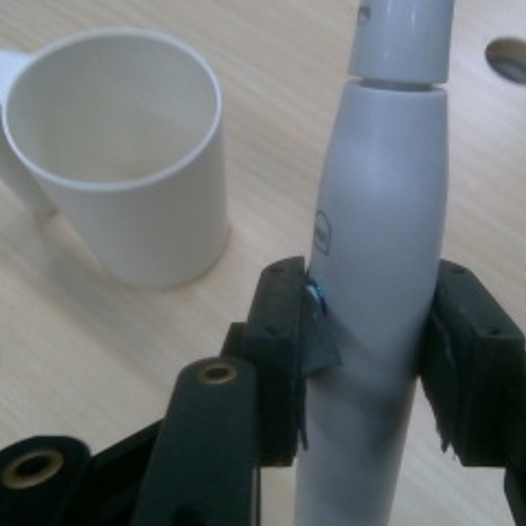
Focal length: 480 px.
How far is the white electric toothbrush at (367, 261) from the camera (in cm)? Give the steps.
Physical size ≈ 2.3 cm
Endpoints: (313, 254), (437, 270)
Size in the image = √((437 − 313)² + (270 − 254)²) = 125 px
Depth = focal length × physical size / size in the image = 480 × 2.3 / 125 = 8.8 cm
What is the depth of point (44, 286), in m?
0.24
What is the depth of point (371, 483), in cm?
10.3
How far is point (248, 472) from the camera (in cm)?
5.3
